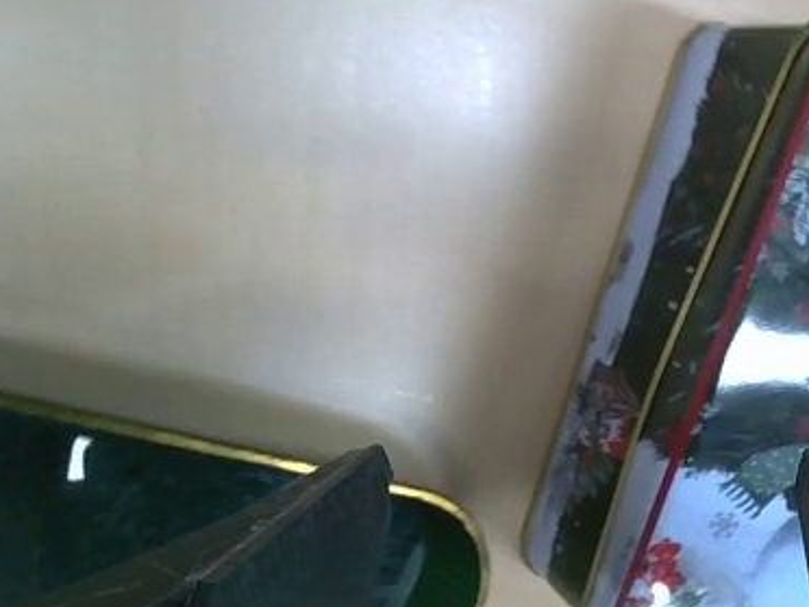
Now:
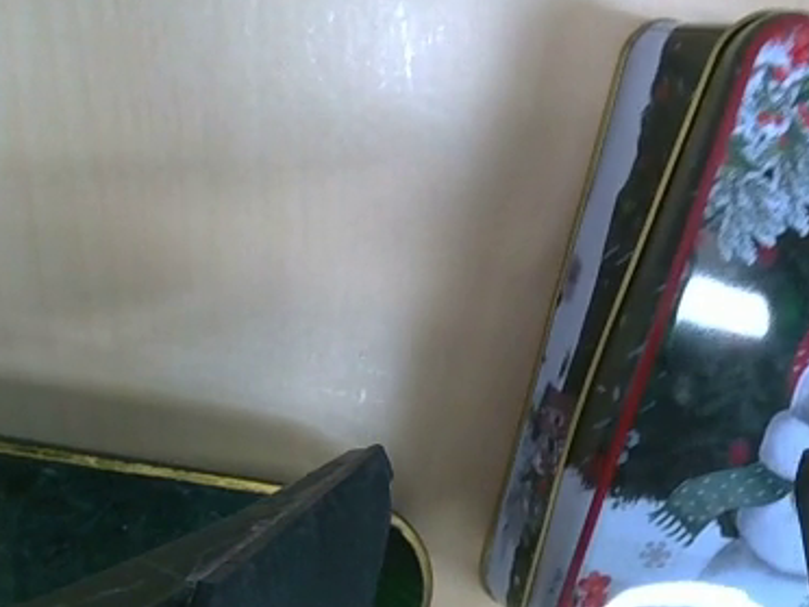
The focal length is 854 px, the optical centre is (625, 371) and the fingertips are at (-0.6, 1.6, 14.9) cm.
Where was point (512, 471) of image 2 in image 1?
[557, 444]
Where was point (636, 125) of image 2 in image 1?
[690, 117]
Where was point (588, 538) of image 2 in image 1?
[661, 506]
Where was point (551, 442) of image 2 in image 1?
[598, 415]
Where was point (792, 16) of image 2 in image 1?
out of view
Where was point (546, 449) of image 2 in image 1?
[594, 421]
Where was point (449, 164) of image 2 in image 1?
[507, 156]
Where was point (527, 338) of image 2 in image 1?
[574, 320]
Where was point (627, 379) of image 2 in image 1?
[703, 355]
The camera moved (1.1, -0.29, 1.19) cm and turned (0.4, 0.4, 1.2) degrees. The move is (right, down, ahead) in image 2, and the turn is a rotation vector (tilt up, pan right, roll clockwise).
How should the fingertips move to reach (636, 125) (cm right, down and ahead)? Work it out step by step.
Match in image 1: (690, 117)
Lens distortion: small
Without the rotation = (690, 117) rotated by (-0.4, -0.4, -1.2) degrees = (679, 122)
Shift in x = 679 - 636 = 43 px
Pixels from centre = 679 - 625 = 54 px
Depth = (focal length * move right - pixels from centre * move ahead) / shift = (854 * 1.1 - 54 * 1.19) / 43 = (939.4 - 64.26) / 43 = 875.14 / 43 = 20.4 cm
Right of the camera = (x - centre x) * depth / focal length = (636 - 625) * 20.4 / 854 = 0.3 cm
Down from the camera = (y - centre y) * depth / focal length = (125 - 371) * 20.4 / 854 = -5.9 cm
From the fingertips = (right, down, depth) - fingertips = (0.3, -5.9, 20.4) - (-0.6, 1.6, 14.9) = (0.9, -7.5, 5.5) cm
Between the fingers? no
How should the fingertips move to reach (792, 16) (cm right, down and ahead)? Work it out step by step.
Match in image 1: out of view, so can't triangulate
Depth ≈ 16.4 cm
Right of the camera = (x - centre x) * depth / focal length = (792 - 625) * 16.4 / 854 = 3.2 cm
Down from the camera = (y - centre y) * depth / focal length = (16 - 371) * 16.4 / 854 = -6.8 cm
From the fingertips = (right, down, depth) - fingertips = (3.2, -6.8, 16.4) - (-0.6, 1.6, 14.9) = (3.8, -8.4, 1.5) cm
Between the fingers? no
